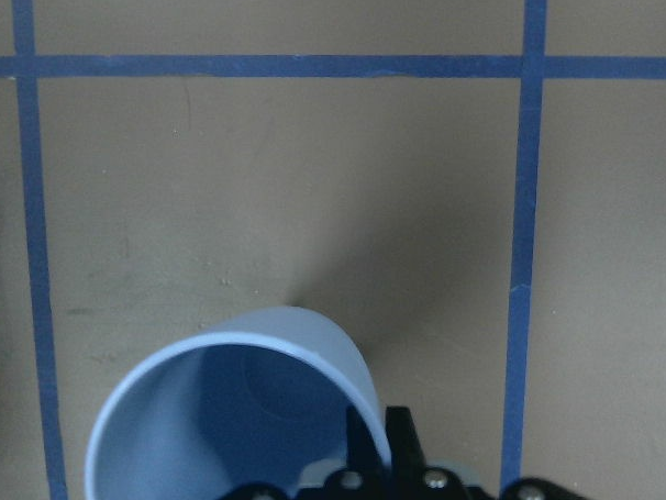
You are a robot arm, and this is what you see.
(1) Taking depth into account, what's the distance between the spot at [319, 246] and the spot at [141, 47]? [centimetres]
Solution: The estimated distance from the spot at [141, 47] to the spot at [319, 246] is 12 centimetres.
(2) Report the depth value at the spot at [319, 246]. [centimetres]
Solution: Looking through the camera, the spot at [319, 246] is about 25 centimetres away.
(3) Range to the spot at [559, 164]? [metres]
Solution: From the viewpoint of this photo, the spot at [559, 164] is 0.23 metres away.
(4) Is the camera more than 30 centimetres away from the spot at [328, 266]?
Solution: No
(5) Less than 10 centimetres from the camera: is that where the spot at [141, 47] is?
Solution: No
